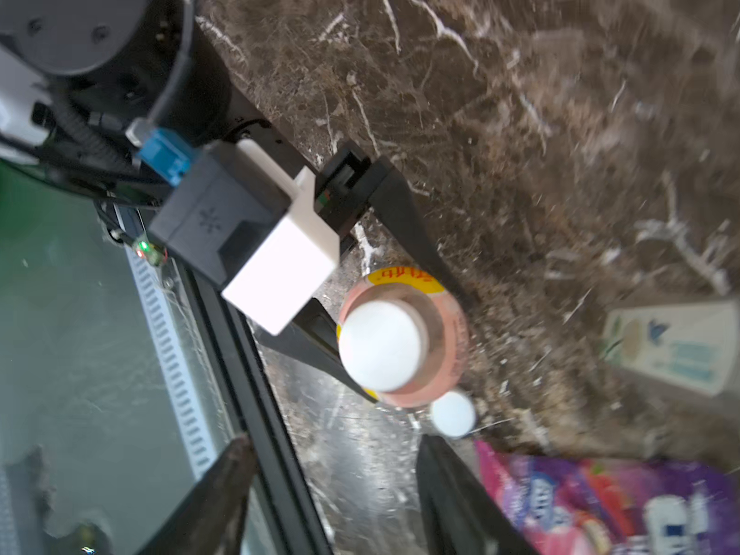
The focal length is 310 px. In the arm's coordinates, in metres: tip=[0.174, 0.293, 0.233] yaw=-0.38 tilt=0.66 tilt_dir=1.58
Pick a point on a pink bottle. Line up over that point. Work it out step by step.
Pink bottle: pixel (401, 317)
Spot straight below the gripper: (402, 365)
Error right in the image ≈ 0.019 m
Error up in the image ≈ 0.039 m
Image right, in the arm's axes = (cos(yaw), sin(yaw)) = (cos(-0.38), sin(-0.38)) = (0.929, -0.371)
Image up, in the arm's axes = (-sin(yaw), cos(yaw)) = (0.371, 0.929)
Move = error right × image right + error up × image up = 0.019 × (0.929, -0.371) + 0.039 × (0.371, 0.929) = (0.032, 0.029) m
Target = tip + move = (0.174, 0.293) + (0.032, 0.029) = (0.206, 0.322) m
Length of the move = √(0.032² + 0.029²) = 0.043 m
Lined up before moving (within 0.02 m)? 0.043 ≥ 0.02, so no
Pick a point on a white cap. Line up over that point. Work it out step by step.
White cap: pixel (383, 340)
Spot straight below the gripper: (402, 365)
Error right in the image ≈ 0.013 m (measured parallel to the ground, though from here the point appears left of the landing spot)
Error up in the image ≈ 0.032 m
Image right, in the arm's axes = (cos(yaw), sin(yaw)) = (cos(-0.38), sin(-0.38)) = (0.929, -0.371)
Image up, in the arm's axes = (-sin(yaw), cos(yaw)) = (0.371, 0.929)
Move = error right × image right + error up × image up = 0.013 × (0.929, -0.371) + 0.032 × (0.371, 0.929) = (0.024, 0.025) m
Target = tip + move = (0.174, 0.293) + (0.024, 0.025) = (0.198, 0.318) m
Length of the move = √(0.024² + 0.025²) = 0.035 m
Lined up before moving (within 0.02 m)? 0.035 ≥ 0.02, so no
